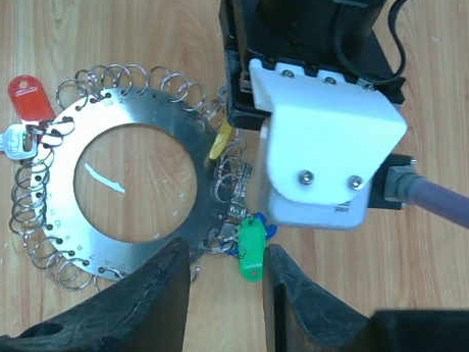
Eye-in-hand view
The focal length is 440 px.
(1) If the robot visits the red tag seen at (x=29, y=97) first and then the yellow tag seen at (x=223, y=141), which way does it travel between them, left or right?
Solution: Right.
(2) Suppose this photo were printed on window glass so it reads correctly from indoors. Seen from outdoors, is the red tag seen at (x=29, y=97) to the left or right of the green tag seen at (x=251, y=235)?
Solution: Right.
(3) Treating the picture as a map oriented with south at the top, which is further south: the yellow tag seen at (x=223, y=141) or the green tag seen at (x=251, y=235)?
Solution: The yellow tag.
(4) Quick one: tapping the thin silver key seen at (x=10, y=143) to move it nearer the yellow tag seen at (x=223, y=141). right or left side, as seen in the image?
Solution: Left.
